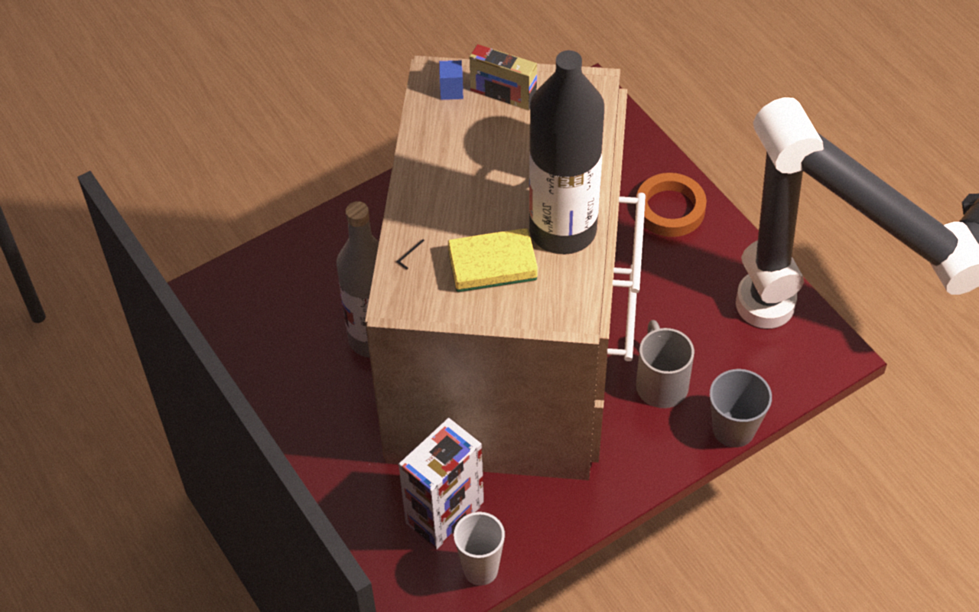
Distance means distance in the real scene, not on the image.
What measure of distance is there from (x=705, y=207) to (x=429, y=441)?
2.180 ft

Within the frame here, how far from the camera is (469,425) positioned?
7.305ft

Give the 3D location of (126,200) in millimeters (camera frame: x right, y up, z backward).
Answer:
(-745, 216, -3402)

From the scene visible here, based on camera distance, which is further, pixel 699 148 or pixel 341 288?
pixel 699 148

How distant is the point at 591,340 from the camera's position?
203.8 centimetres

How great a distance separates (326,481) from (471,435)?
227mm

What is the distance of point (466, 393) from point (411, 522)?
0.220m

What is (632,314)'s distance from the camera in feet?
7.746

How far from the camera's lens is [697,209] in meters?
2.558

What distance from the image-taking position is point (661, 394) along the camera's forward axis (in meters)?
2.352

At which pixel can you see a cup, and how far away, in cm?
[738, 406], 236.2 cm

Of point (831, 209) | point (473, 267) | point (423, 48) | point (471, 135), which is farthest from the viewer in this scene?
point (423, 48)

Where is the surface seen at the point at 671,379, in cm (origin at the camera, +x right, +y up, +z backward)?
(25.4, -10.3, -232.0)

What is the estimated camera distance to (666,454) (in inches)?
92.03

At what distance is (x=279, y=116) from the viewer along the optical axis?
352.7 centimetres

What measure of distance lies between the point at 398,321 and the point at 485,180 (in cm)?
25.0

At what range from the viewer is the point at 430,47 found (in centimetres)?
363.7
